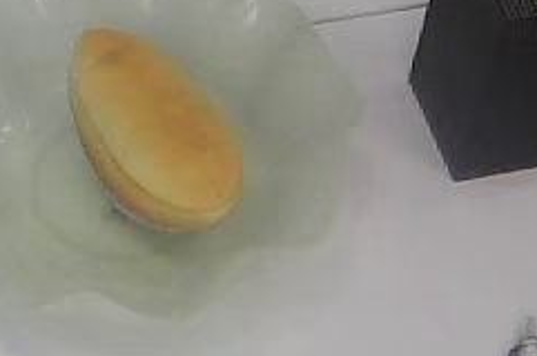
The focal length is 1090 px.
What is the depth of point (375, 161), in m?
0.555
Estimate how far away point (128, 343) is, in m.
0.496
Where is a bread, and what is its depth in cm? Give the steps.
Pixel: (159, 143)
Edge pixels: (98, 177), (194, 87)
Apparent size = sqrt((194 - 98)^2 + (177 - 87)^2) = 132 px
Physical size: about 6.0 cm
Depth = focal length * physical size / apparent size = 1090 * 6.0 / 132 = 49.5 cm
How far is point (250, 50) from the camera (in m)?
0.549
